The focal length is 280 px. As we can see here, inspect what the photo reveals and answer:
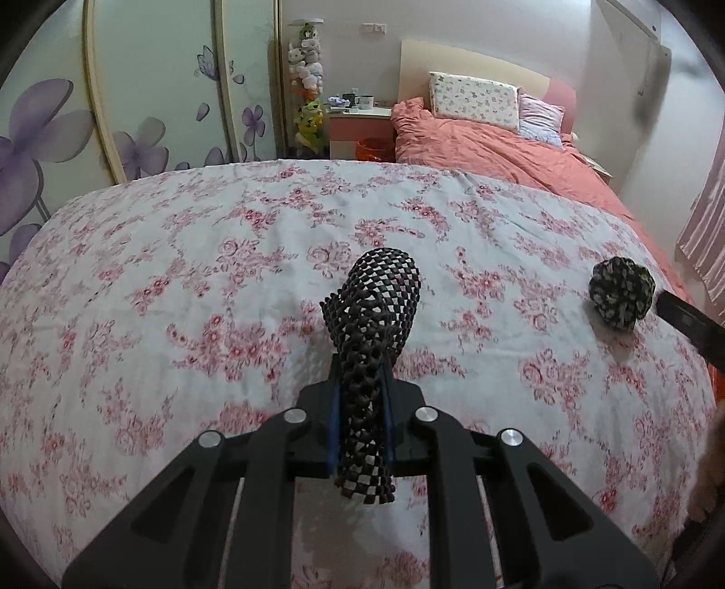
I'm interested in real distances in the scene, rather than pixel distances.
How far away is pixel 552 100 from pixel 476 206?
7.459 feet

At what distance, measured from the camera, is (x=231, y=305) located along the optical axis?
16.8 cm

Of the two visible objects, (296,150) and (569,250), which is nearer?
(569,250)

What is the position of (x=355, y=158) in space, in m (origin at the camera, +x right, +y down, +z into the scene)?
(-0.038, -0.926, 1.710)

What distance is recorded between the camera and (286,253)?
20.1cm

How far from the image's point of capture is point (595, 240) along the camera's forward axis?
0.25 m

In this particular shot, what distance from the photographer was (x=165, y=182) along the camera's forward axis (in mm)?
299

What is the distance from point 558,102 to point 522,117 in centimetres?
45.8

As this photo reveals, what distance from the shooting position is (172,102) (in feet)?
2.24

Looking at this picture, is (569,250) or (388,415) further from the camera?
(569,250)

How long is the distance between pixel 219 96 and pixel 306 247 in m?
1.38

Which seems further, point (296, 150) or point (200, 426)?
point (296, 150)

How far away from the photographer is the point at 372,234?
0.22 meters

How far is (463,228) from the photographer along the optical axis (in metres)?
0.23

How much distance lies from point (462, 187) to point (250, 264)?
242 mm

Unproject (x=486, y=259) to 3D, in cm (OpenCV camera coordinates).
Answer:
(10.1, -3.0, 20.8)

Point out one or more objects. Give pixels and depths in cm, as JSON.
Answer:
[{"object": "floral tablecloth", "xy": [180, 295], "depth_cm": 17.1}]

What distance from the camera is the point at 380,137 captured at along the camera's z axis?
1.60 metres
